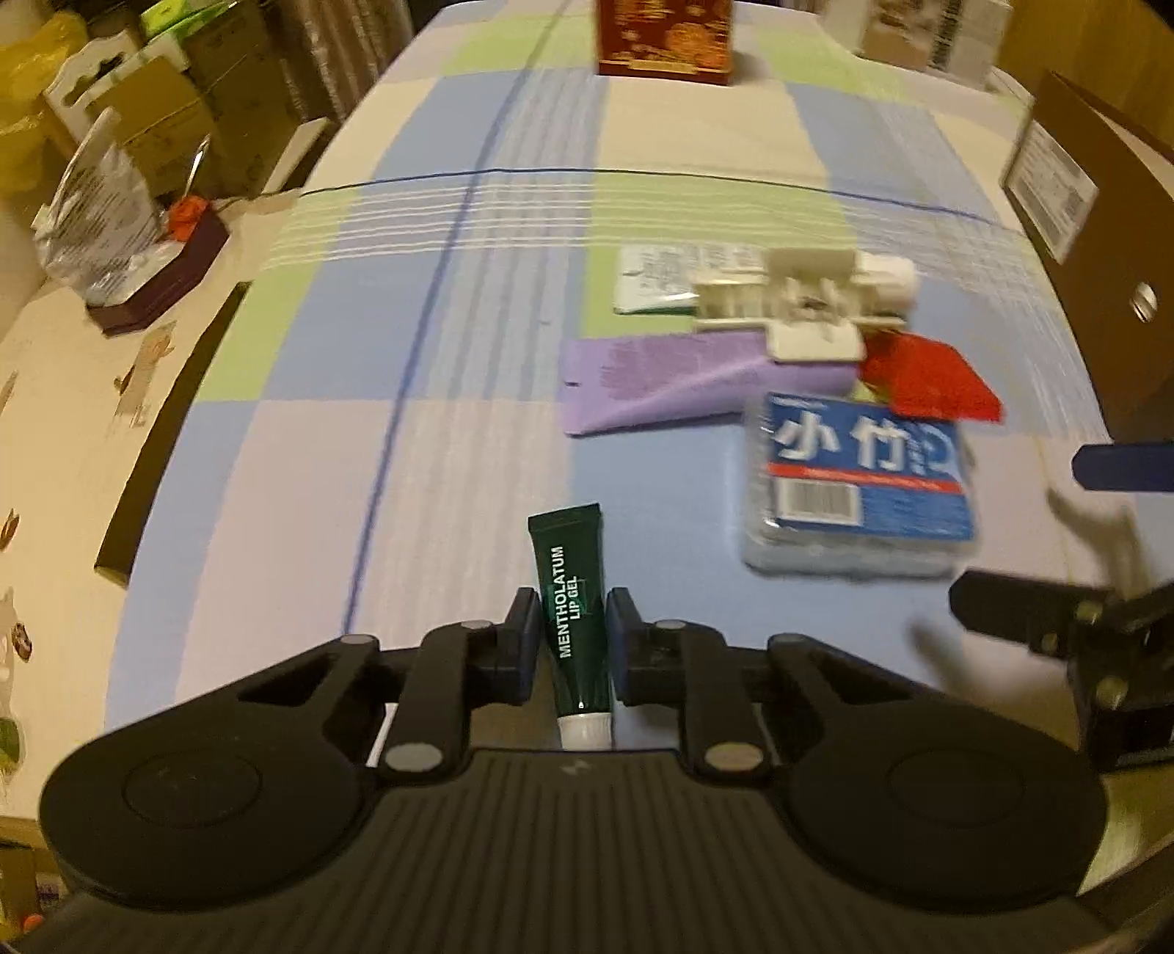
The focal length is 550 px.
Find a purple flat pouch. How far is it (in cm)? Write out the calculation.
Position in the image: (660, 382)
Edges: (701, 332), (712, 417)
Size in pixels = √((712 - 701)² + (417 - 332)²) = 86 px
Actual size ≈ 3.3 cm
Depth = focal length · actual size / size in pixels = 550 · 3.3 / 86 = 21.1 cm
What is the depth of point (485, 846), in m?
0.05
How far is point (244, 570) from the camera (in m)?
0.19
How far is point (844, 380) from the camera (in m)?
0.18
